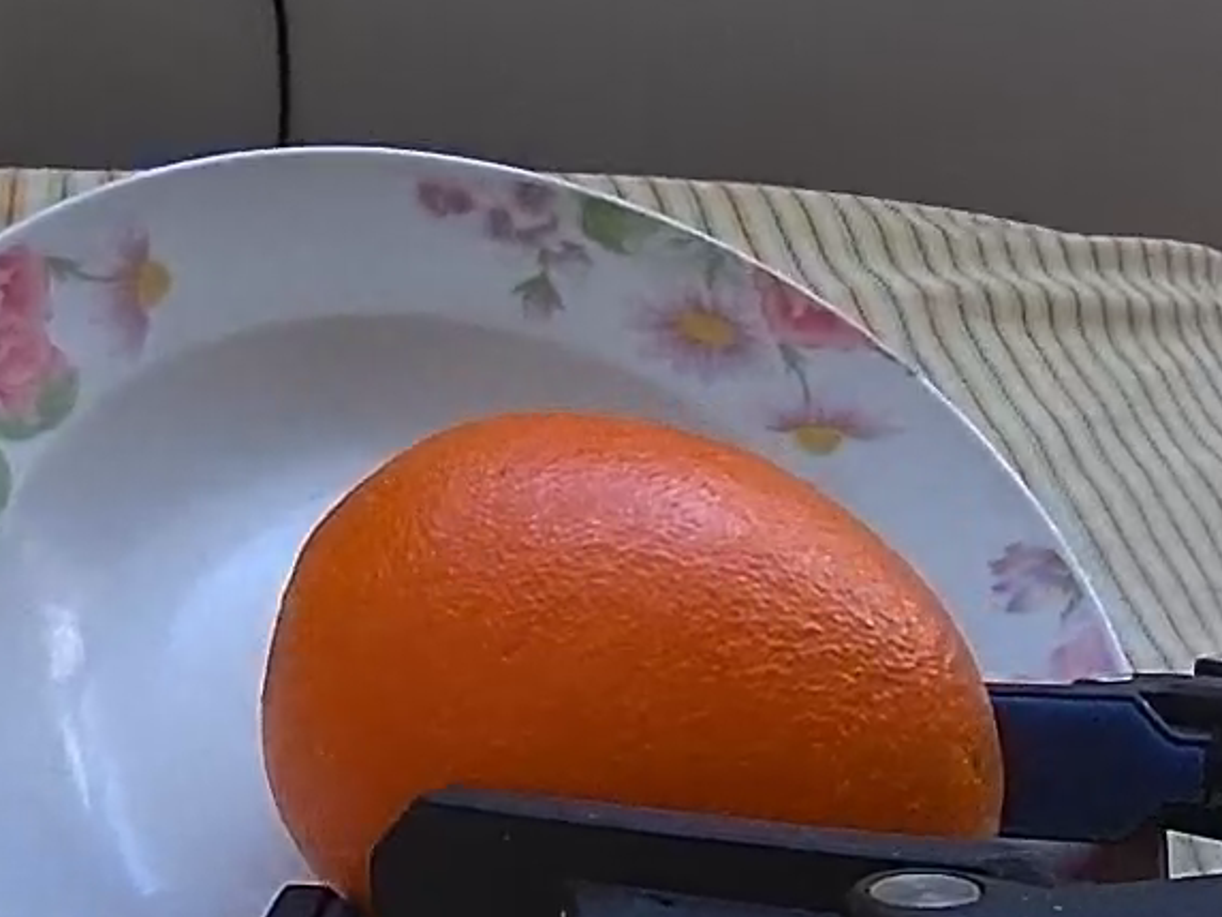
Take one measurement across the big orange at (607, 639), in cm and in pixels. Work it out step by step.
Actual span ≈ 6.4 cm
Edge pixels: (265, 675), (940, 604)
Span in the image = √((940 − 265)² + (675 − 604)²) = 679 px
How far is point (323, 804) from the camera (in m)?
0.12
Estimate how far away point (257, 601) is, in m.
0.17
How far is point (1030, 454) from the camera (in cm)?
26.5
